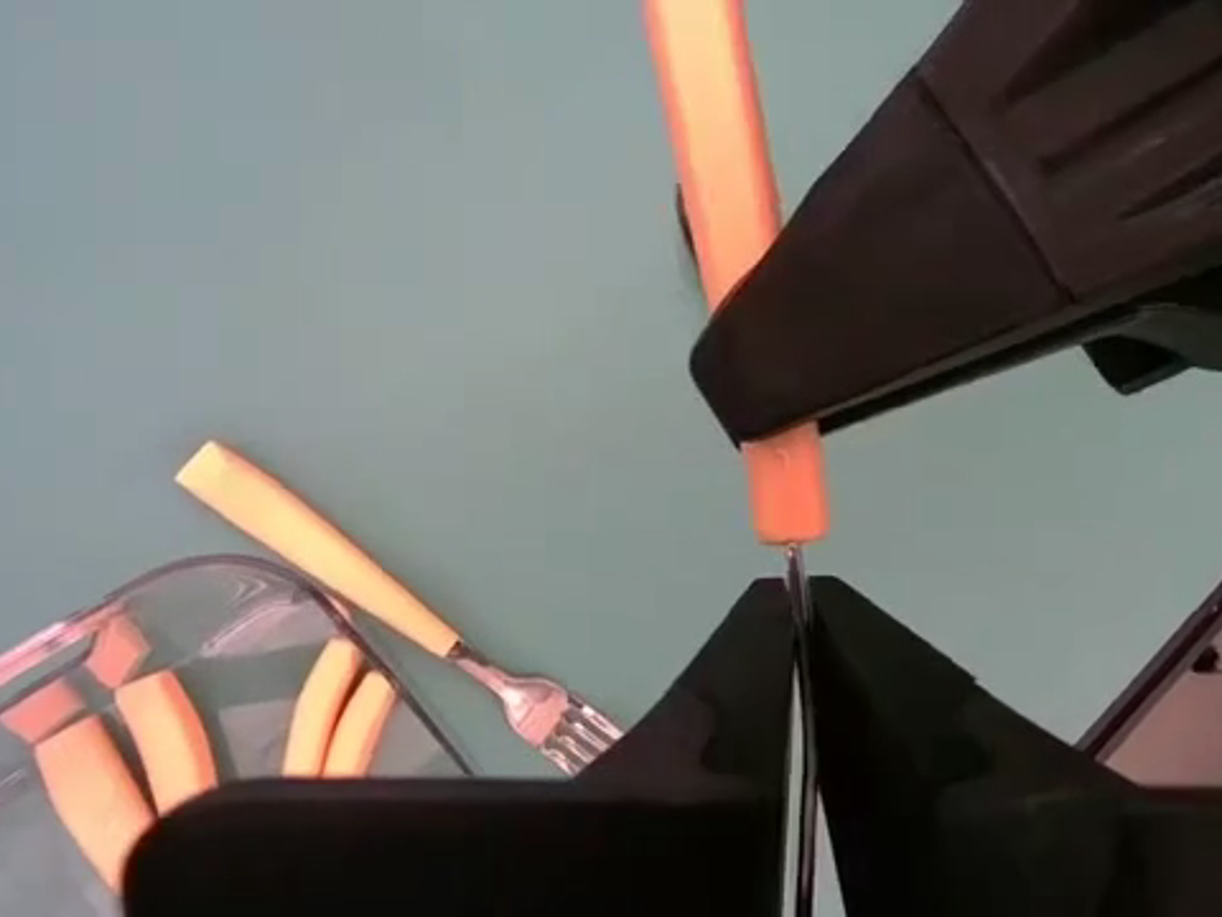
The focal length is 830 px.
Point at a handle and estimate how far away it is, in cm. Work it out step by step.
Position in the image: (240, 492)
Edge pixels: (190, 459), (457, 637)
Apparent span = sqrt((457 - 190)^2 + (637 - 459)^2) = 321 px
Real span: about 10.8 cm
Distance = focal length * real span / apparent span = 830 * 10.8 / 321 = 27.9 cm
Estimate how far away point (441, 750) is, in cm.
30.3
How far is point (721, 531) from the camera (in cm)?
34.7
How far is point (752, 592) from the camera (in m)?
0.099
